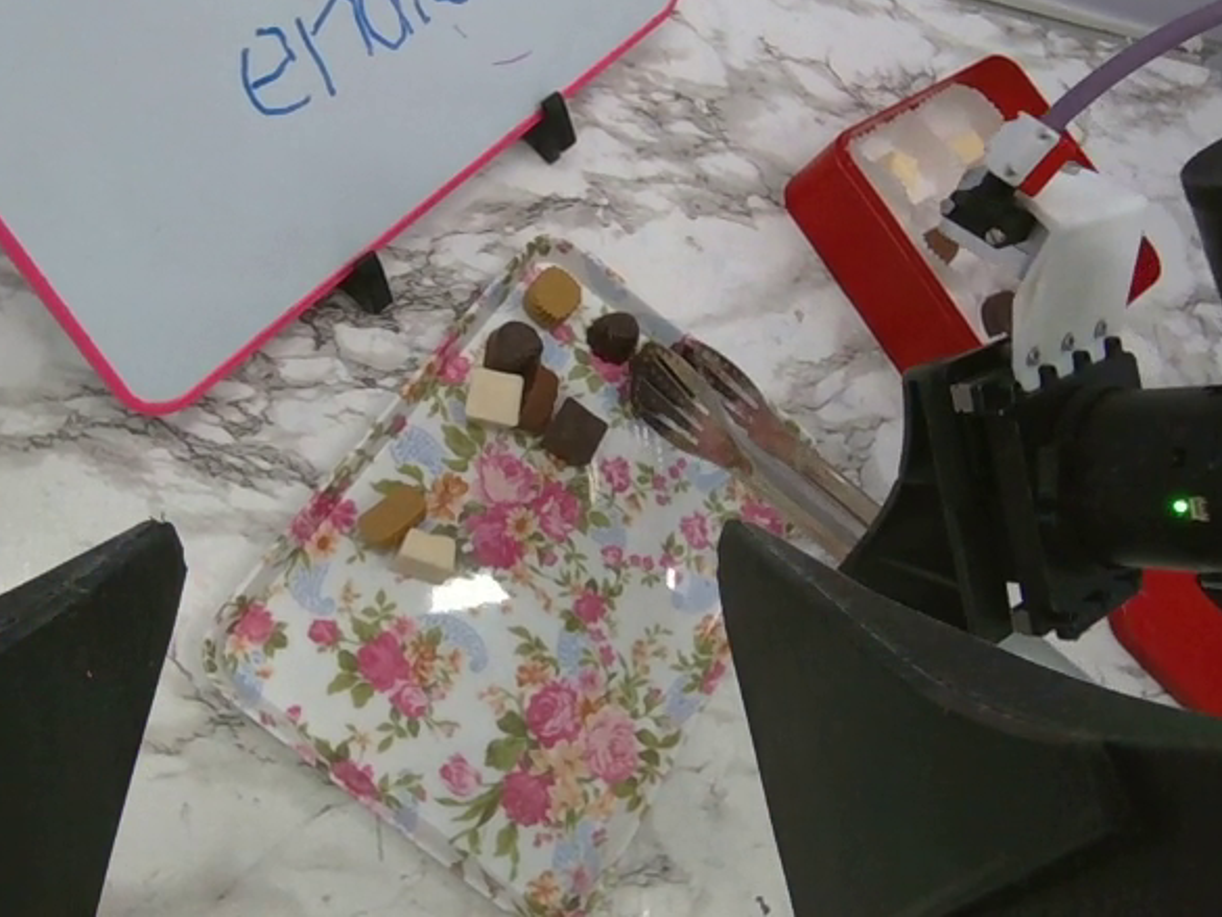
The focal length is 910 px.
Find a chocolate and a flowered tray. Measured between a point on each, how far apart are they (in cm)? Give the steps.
Chocolate: at (615, 331), depth ≈ 49.1 cm
Flowered tray: at (485, 696), depth ≈ 42.9 cm
Difference across the image ≈ 19.3 cm
Depth difference = 49.1 - 42.9 = 6.2 cm
Distance = sqrt(difference across the image^2 + depth difference^2) = sqrt(19.3^2 + 6.2^2) = 20.3 cm
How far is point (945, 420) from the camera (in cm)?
29.7
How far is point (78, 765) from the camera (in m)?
0.110
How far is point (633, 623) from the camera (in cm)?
46.2
